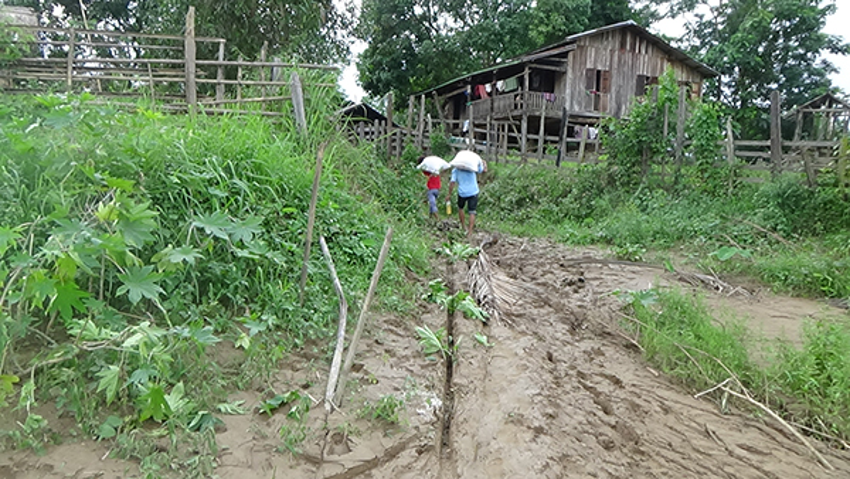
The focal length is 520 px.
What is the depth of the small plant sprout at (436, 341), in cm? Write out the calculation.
Endpoints: (415, 327), (452, 354)
Actual size ≈ 34.5 cm
Size in pixels = √((452 − 415)² + (354 − 327)²) = 46 px
Depth = focal length × actual size ÷ size in pixels = 520 × 34.5 ÷ 46 = 390.0 cm
